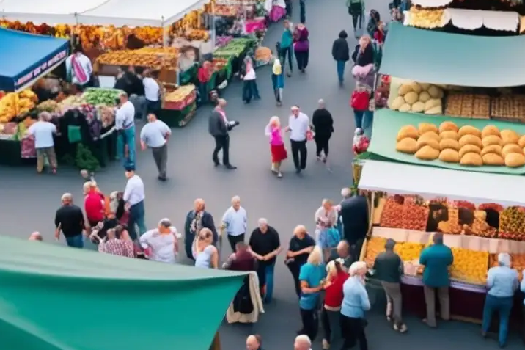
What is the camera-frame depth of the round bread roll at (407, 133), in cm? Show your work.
Edge pixels: (396, 135), (419, 135)
True span across the line of sight ≈ 32.4 cm
Apparent span = 419 − 396 = 23 px
Focal length ≈ 890 px
Depth = focal length × true span / apparent span = 890 × 32.4 / 23 = 1253.7 cm
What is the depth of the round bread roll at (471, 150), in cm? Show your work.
Edge pixels: (459, 152), (480, 147)
True span across the line of sight ≈ 30.7 cm
Apparent span = √((480 − 459)² + (152 − 147)²) = 22 px
Depth = focal length × true span / apparent span = 890 × 30.7 / 22 = 1242.0 cm
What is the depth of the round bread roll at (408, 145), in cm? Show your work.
Edge pixels: (395, 145), (417, 145)
True span across the line of sight ≈ 30.4 cm
Apparent span = 417 − 395 = 22 px
Depth = focal length × true span / apparent span = 890 × 30.4 / 22 = 1229.8 cm
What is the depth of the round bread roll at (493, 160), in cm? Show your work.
Edge pixels: (482, 159), (504, 159)
True span across the line of sight ≈ 29.6 cm
Apparent span = 504 − 482 = 22 px
Depth = focal length × true span / apparent span = 890 × 29.6 / 22 = 1197.5 cm
